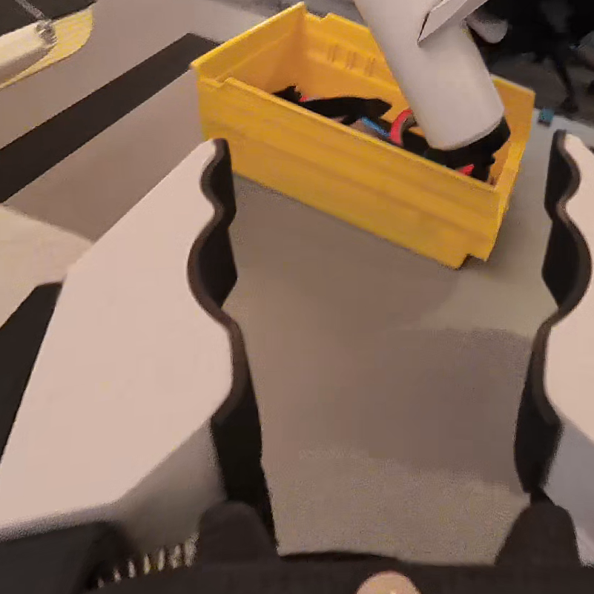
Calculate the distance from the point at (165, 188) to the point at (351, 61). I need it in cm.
58.8
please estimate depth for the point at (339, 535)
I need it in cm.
36.6
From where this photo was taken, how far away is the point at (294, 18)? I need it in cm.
62.4
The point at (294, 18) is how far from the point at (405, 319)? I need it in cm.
36.6
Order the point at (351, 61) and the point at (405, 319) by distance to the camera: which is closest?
point at (405, 319)
